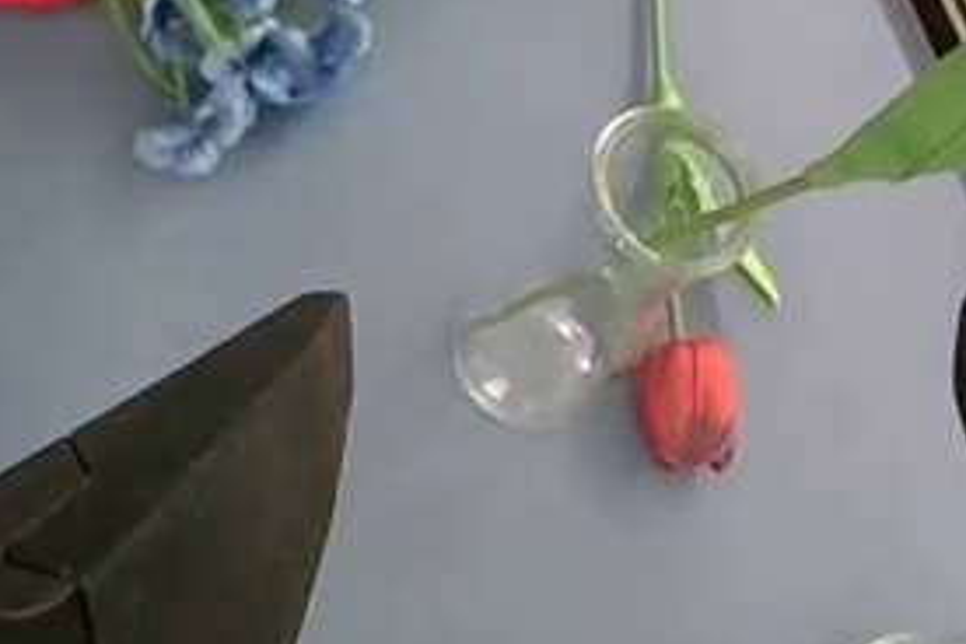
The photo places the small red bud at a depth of 39 centimetres.
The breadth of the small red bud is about 4 centimetres.
